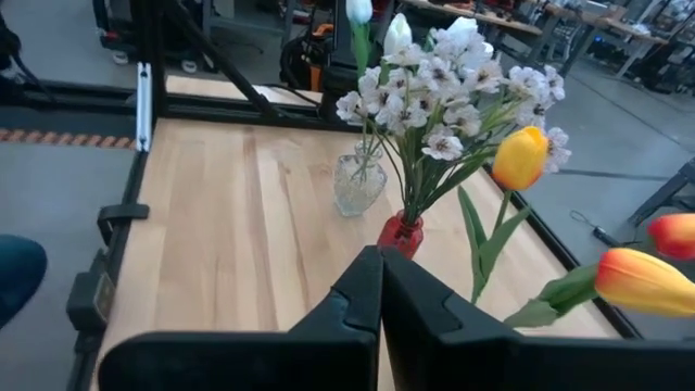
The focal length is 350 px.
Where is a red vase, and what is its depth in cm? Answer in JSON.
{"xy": [402, 235], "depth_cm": 44.4}
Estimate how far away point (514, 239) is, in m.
0.676
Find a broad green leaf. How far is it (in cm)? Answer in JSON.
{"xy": [536, 315], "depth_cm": 25.8}
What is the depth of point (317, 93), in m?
0.909
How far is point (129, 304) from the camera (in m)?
0.405
